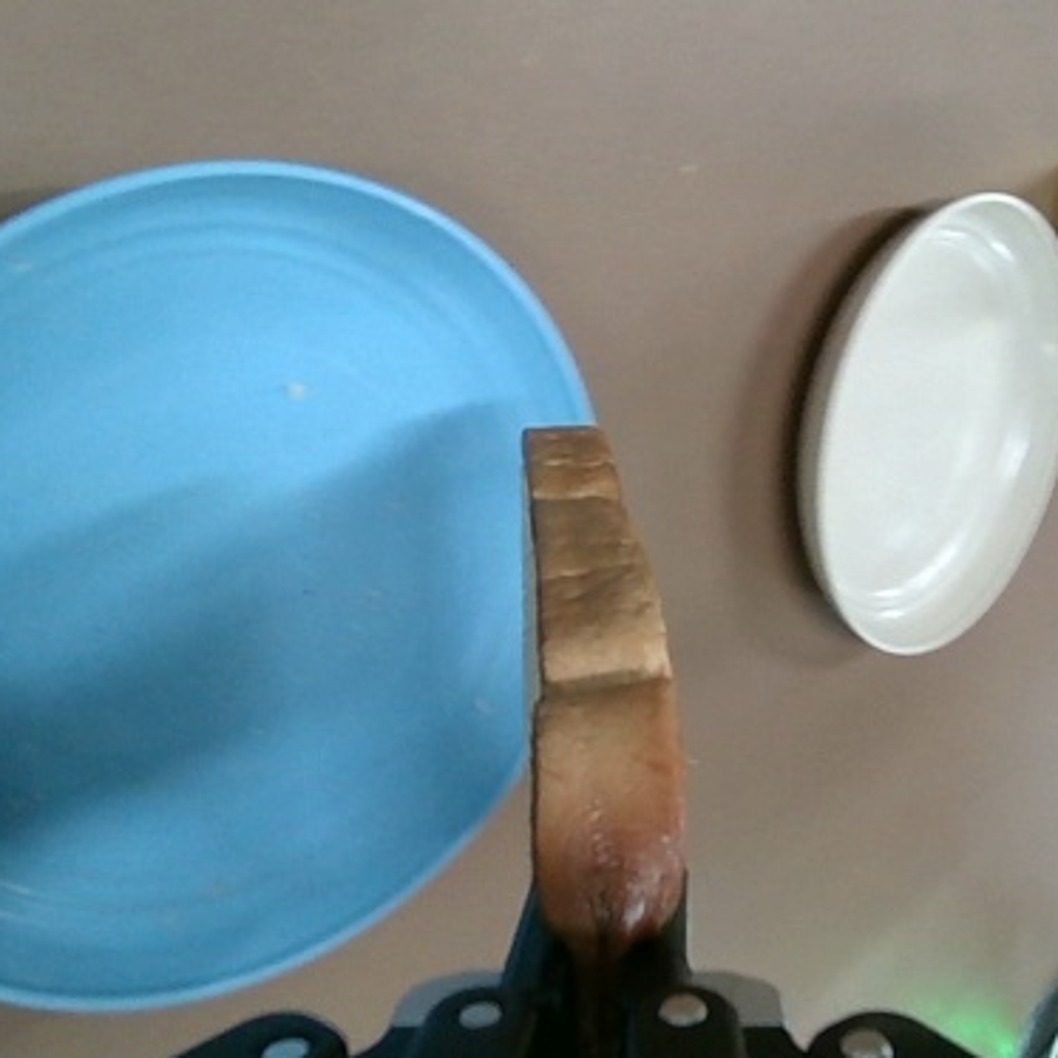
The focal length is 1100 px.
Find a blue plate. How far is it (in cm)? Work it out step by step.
Pixel: (146, 662)
Edges: (69, 1006), (228, 162)
Size in pixels = √((228 - 69)² + (1006 - 162)²) = 859 px
True size ≈ 19.3 cm
Depth = focal length · true size / size in pixels = 1100 · 19.3 / 859 = 24.7 cm
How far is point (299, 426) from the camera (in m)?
0.275
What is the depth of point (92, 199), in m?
0.218
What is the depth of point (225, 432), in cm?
26.2
